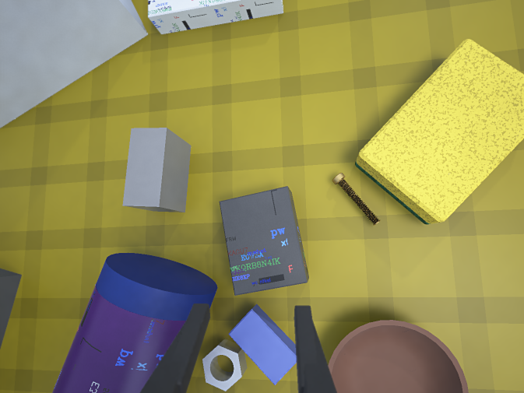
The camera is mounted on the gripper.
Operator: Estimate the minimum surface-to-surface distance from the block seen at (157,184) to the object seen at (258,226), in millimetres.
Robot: 38
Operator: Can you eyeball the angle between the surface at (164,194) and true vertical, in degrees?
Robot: 1
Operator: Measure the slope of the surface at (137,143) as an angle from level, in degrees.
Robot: 0
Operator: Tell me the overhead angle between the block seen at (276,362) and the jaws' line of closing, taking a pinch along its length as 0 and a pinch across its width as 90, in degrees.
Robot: 42
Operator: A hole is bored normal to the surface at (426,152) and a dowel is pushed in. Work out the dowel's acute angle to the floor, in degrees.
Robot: 90
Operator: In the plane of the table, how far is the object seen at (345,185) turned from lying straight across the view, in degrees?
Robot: 52
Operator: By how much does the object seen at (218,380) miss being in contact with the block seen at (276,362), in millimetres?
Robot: 5
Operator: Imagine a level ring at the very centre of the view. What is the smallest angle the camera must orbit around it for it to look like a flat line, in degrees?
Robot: 74
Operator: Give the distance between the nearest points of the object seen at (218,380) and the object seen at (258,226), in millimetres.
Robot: 38
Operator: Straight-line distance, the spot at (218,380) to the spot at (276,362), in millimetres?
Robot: 43
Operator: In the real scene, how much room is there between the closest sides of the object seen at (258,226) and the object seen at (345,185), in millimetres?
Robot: 30
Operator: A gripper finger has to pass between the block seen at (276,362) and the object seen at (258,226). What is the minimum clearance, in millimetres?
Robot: 12
